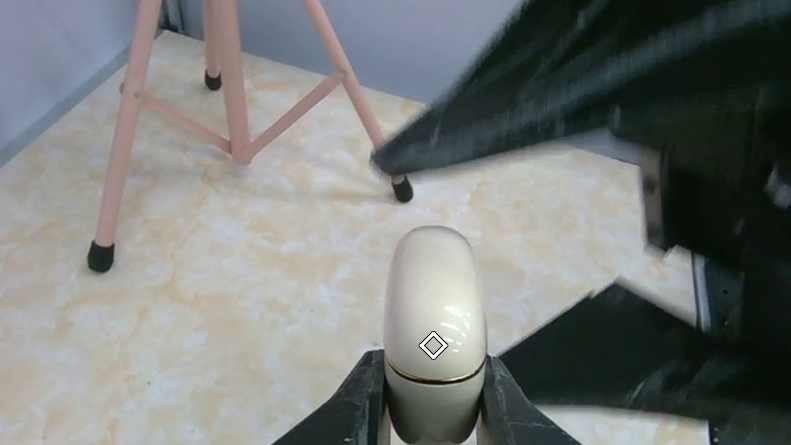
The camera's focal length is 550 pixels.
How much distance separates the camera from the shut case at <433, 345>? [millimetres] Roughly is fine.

112 mm

